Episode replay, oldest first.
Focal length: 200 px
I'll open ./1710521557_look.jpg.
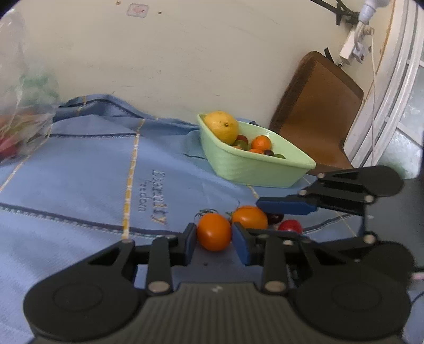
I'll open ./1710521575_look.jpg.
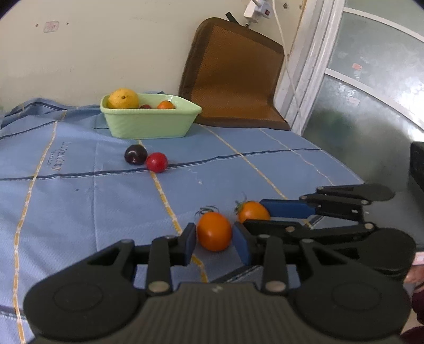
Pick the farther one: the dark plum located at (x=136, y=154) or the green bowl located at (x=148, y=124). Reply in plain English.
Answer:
I think the green bowl.
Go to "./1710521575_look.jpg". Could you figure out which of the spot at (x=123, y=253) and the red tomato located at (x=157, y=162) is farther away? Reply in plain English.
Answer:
Probably the red tomato located at (x=157, y=162).
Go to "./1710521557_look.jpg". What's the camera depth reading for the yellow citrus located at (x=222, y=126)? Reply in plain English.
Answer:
Maybe 30.7 cm.
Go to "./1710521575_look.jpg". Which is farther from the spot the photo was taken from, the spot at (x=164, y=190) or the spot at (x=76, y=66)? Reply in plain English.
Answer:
The spot at (x=76, y=66).
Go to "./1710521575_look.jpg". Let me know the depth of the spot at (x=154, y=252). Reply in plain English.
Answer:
The camera is 8.3 cm from the spot at (x=154, y=252).
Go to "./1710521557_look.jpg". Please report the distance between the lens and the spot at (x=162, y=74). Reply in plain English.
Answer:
About 30.6 cm from the camera.
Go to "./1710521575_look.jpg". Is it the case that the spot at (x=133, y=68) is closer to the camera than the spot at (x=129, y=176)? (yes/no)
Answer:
No.
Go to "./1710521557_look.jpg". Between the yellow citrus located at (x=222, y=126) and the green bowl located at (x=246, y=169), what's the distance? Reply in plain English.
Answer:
Close to 10.0 cm.
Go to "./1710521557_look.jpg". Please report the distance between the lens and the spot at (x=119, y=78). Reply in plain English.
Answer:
It's roughly 28.1 cm from the lens.
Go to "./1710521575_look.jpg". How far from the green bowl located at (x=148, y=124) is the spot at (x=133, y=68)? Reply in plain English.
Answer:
21.6 cm
